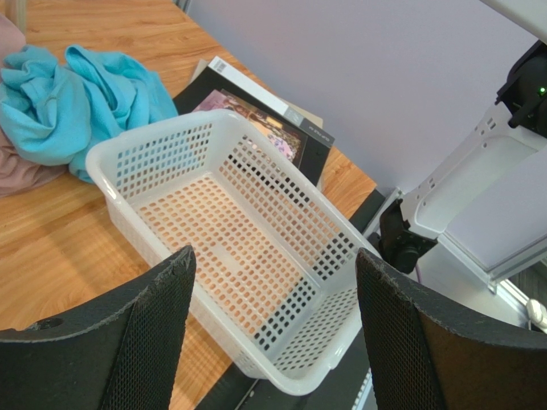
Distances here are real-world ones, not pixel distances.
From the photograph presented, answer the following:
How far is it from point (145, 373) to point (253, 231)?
49.0 centimetres

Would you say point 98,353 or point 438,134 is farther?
point 438,134

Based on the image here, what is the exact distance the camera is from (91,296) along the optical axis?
1.352 ft

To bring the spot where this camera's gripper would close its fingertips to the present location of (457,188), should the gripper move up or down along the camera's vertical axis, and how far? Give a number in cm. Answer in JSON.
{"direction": "up", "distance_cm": 4.2}

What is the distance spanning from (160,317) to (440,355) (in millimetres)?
72

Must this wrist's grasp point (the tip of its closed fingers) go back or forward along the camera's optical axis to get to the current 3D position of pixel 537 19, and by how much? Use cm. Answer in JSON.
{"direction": "forward", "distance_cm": 17.7}

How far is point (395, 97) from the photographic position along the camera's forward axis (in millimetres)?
790

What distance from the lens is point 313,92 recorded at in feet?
2.904

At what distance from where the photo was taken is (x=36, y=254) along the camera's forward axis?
16.20 inches

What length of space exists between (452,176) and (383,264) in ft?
1.304

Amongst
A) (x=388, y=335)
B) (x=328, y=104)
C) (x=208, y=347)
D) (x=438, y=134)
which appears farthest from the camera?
(x=328, y=104)

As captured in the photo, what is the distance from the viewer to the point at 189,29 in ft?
2.933

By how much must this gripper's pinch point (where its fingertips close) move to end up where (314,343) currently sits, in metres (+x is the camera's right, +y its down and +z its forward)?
(0.049, 0.145, 0.289)

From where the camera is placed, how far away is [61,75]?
1.353ft

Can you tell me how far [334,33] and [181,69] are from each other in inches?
13.34

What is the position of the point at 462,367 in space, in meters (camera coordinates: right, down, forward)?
(0.033, 0.028, 0.063)

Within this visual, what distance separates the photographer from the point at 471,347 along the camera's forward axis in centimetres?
6.0

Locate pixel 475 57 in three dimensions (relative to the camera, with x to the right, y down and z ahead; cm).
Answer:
(37.8, -27.7, 68.6)

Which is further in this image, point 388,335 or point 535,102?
point 535,102

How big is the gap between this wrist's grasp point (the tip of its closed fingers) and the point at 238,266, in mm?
389

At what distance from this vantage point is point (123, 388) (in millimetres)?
80

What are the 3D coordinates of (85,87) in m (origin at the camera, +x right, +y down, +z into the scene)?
(-0.250, -0.156, 0.492)

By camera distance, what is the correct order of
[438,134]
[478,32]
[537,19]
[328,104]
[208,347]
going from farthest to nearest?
1. [328,104]
2. [438,134]
3. [478,32]
4. [208,347]
5. [537,19]

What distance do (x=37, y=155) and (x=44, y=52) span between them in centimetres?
13.5

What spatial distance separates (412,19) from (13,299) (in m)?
0.784

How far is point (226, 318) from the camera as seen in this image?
0.360m

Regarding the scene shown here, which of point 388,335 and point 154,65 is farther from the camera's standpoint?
point 154,65
